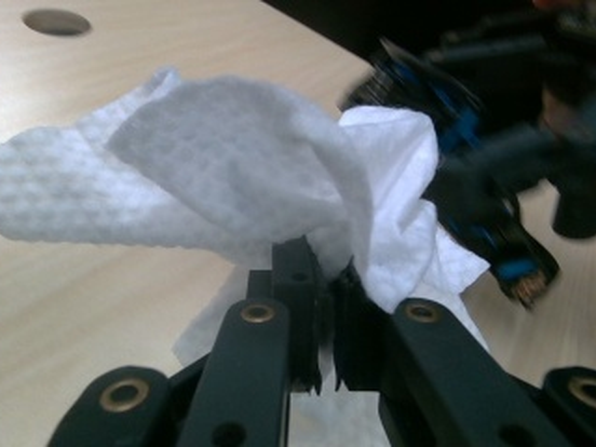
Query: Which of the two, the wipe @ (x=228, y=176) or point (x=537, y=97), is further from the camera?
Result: point (x=537, y=97)
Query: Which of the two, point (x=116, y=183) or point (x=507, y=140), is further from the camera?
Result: point (x=507, y=140)
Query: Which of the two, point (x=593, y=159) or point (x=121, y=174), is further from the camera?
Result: point (x=593, y=159)
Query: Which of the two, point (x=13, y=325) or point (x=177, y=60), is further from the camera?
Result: point (x=177, y=60)
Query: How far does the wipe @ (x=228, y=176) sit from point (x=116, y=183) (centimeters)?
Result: 2.5 cm
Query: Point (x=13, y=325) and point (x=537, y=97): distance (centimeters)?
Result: 25.3 cm
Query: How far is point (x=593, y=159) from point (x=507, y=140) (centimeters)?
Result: 2.5 cm
